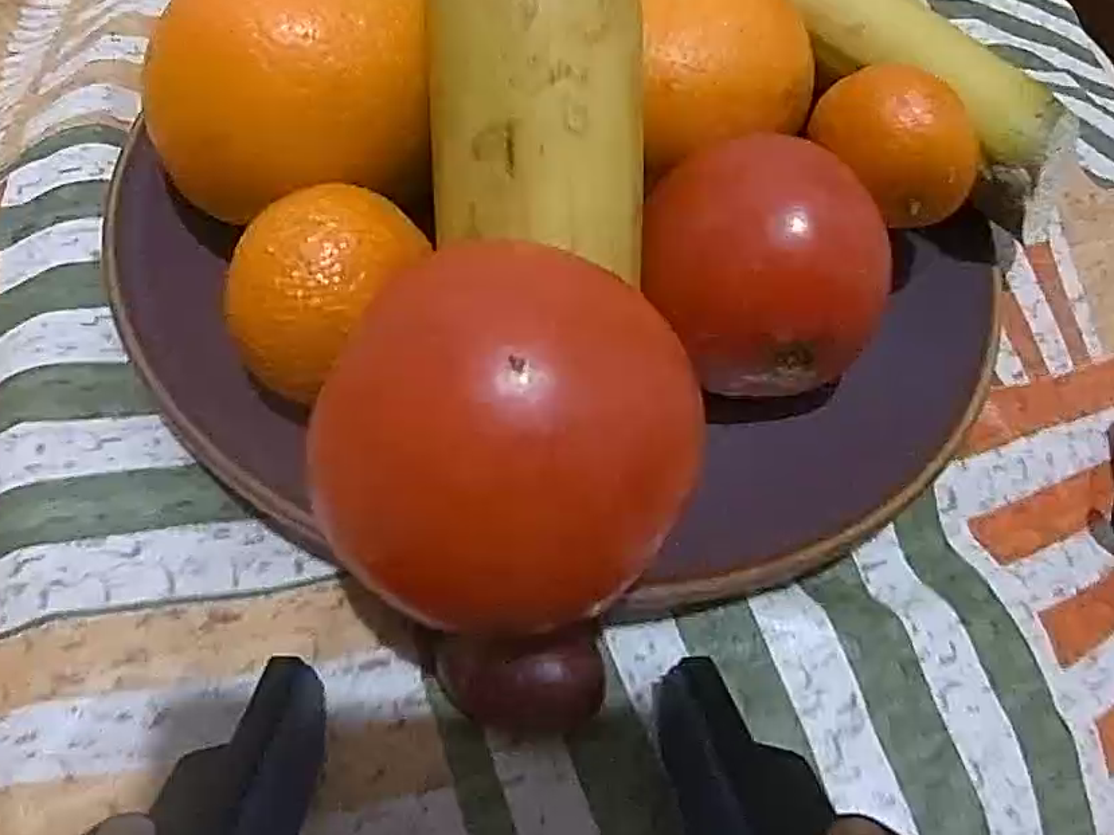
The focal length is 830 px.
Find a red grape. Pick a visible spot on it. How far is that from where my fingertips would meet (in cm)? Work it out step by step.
Where the fingertips would meet: pixel (495, 683), depth ~ 13.1 cm
Red grape: pixel (524, 678), depth ~ 11.4 cm
Ahead = object depth - fingertip depth = 11.4 - 13.1 = -1.7 cm
Right of the fingertips ~ 0.4 cm
Down from the fingertips ~ -0.5 cm
Straight-line distance = sqrt(ahead**2 + right**2 + down**2) = sqrt((-1.7)**2 + 0.4**2 + (-0.5)**2) = 1.8 cm
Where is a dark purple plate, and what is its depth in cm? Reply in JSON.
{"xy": [925, 356], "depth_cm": 15.1}
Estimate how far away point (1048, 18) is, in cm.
26.3
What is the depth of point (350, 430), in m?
0.092
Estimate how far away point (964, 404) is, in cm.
14.1
